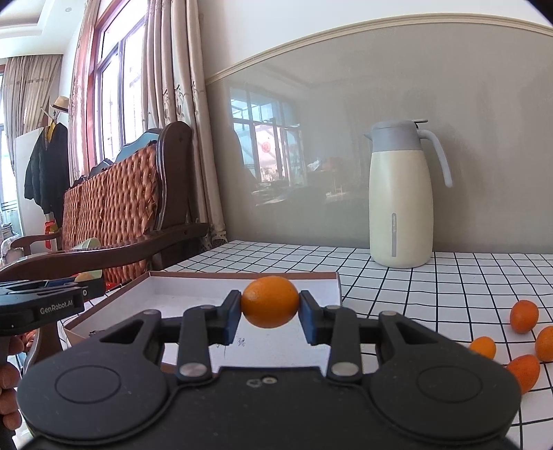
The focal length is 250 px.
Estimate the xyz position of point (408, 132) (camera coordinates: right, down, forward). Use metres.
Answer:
(0.245, -0.183, 0.385)

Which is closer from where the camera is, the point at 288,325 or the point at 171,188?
the point at 288,325

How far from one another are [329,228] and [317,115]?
0.292m

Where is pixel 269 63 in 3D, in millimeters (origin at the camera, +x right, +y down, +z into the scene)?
(-2, -491, 624)

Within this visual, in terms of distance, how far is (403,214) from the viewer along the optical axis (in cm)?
41.0

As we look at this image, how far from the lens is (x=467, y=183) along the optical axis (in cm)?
43.1

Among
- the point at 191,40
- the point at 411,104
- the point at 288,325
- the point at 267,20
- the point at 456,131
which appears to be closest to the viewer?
the point at 288,325

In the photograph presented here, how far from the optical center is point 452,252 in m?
0.456

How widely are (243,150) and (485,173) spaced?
65.7 cm

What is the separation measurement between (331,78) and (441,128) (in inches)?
11.49

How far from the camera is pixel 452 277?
0.357m

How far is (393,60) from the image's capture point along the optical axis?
0.447m

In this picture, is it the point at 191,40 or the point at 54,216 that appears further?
the point at 54,216

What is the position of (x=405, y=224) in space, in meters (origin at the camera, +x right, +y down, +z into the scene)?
(0.238, -0.019, 0.411)

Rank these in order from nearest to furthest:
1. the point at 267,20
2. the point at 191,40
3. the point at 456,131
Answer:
the point at 456,131 < the point at 267,20 < the point at 191,40

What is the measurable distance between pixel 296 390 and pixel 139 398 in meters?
0.035

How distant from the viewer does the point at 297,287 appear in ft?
1.219

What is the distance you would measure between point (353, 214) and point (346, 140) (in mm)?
182

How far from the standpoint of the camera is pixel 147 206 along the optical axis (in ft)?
2.375

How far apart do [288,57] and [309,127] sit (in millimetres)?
222

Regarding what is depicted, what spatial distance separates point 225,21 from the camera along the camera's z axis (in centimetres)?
67.6

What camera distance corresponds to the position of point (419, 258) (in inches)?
16.49

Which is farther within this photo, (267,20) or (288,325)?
(267,20)
